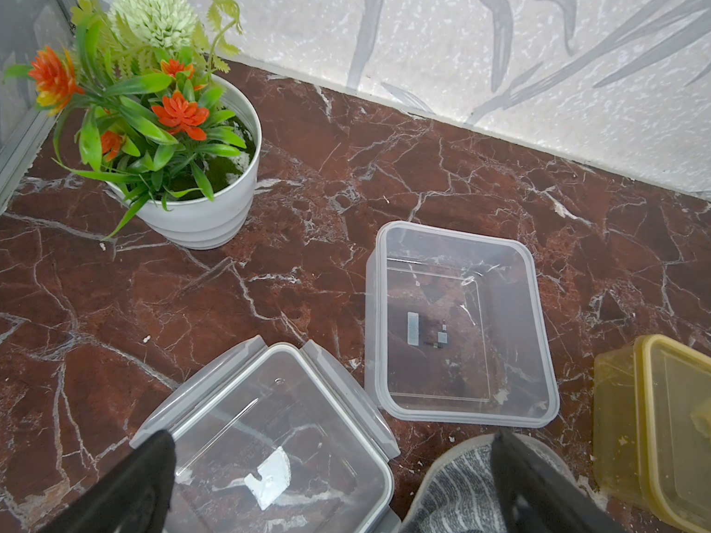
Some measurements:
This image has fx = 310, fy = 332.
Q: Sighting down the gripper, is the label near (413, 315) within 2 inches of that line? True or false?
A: False.
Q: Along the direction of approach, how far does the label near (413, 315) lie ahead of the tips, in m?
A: 0.238 metres.
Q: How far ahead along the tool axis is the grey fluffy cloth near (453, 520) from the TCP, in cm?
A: 7.9 centimetres.
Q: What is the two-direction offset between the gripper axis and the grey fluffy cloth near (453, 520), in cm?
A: Right: 9.7 centimetres and down: 19.6 centimetres.
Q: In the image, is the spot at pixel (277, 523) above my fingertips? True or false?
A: False.
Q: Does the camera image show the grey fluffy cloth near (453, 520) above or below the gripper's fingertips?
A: Below.
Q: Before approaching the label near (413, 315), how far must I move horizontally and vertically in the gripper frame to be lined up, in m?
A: Right: 0.090 metres and down: 0.117 metres.
